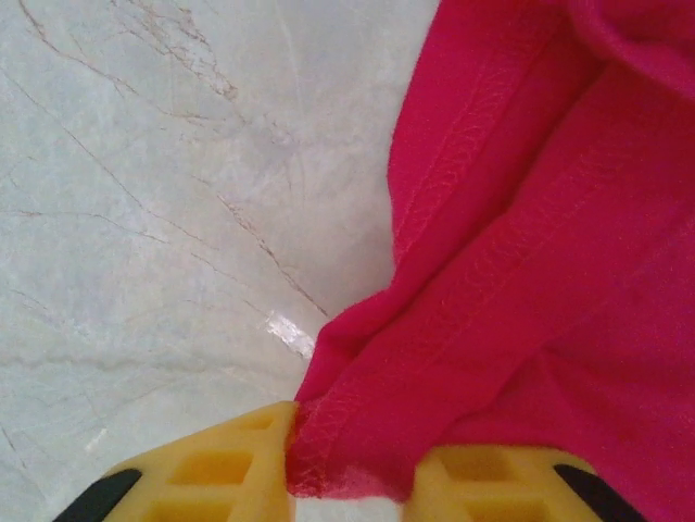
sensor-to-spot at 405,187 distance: 8.8 centimetres.
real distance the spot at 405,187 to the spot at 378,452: 5.1 centimetres.
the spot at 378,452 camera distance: 6.9 centimetres.
